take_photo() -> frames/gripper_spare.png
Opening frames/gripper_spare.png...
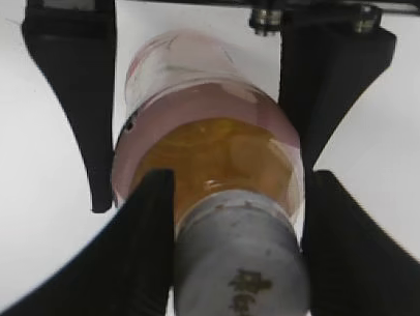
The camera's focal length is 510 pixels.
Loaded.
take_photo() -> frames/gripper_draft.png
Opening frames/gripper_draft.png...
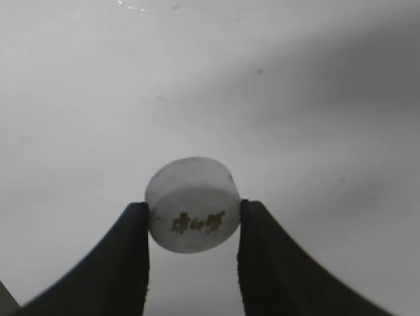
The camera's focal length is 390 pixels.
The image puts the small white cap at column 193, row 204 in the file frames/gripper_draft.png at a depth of 0.11 m.
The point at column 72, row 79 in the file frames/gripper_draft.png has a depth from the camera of 0.20 m.
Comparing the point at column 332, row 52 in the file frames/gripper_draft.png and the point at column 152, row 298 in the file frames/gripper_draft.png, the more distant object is the point at column 152, row 298 in the file frames/gripper_draft.png.
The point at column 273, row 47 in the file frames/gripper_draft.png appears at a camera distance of 0.18 m.
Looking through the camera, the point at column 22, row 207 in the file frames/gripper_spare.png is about 0.33 m away.
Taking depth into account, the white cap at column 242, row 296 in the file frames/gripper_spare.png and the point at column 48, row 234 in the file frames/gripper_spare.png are 0.26 m apart.
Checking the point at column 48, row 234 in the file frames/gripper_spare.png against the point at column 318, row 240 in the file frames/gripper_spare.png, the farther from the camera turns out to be the point at column 48, row 234 in the file frames/gripper_spare.png.
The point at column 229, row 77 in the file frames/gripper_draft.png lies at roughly 0.19 m from the camera.
